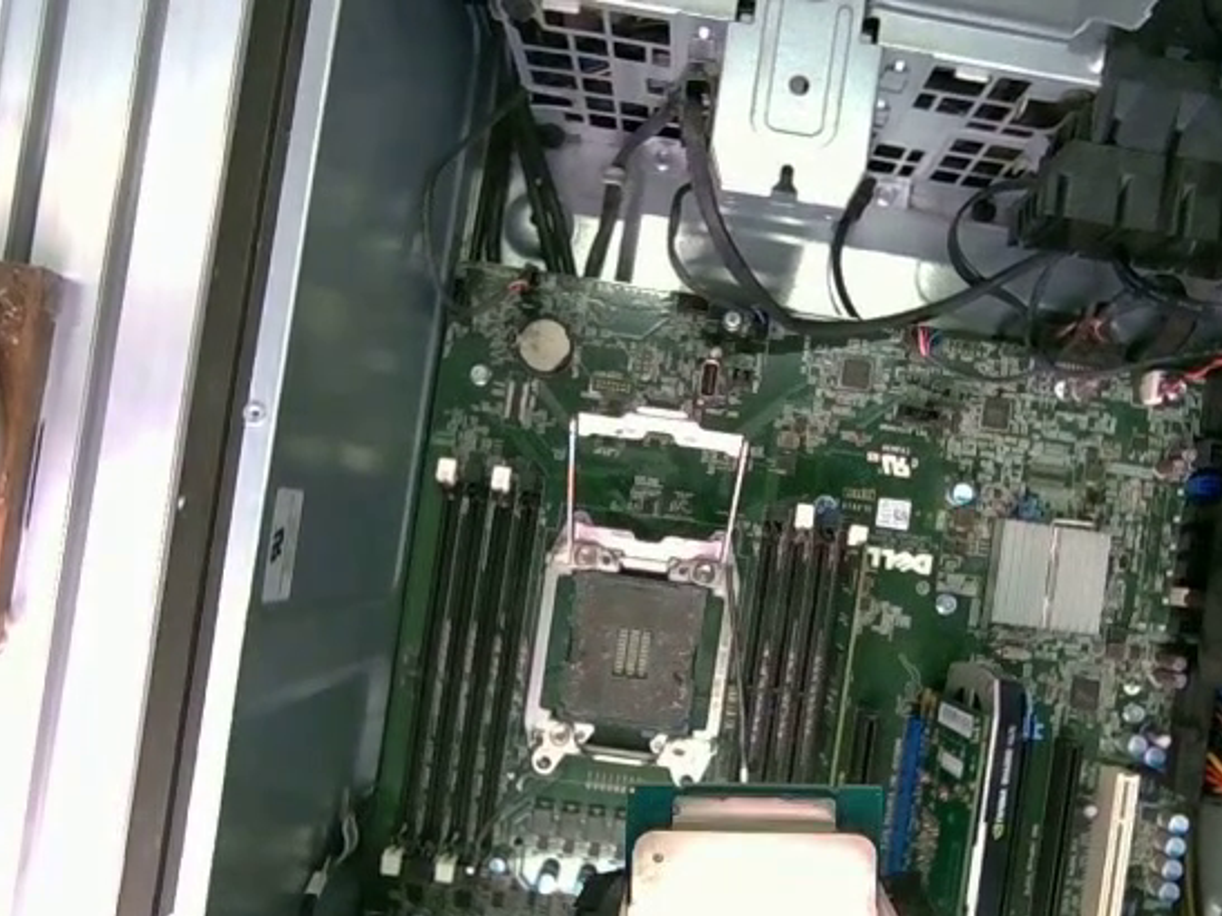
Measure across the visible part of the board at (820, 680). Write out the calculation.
Real size ≈ 30.3 cm
Opposite edges: (403, 621), (1164, 729)
Size in the image = √((1164 − 403)² + (729 − 621)²) = 769 px
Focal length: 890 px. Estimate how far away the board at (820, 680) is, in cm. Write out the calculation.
Depth = focal length × real size / size in the image = 890 × 30.3 / 769 = 35.1 cm
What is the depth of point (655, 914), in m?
0.147
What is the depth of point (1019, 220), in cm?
30.1
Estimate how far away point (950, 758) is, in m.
0.304
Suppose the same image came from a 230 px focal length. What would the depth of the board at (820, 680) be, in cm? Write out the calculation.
Depth = focal length × real size / size in the image = 230 × 30.3 / 769 = 9.1 cm
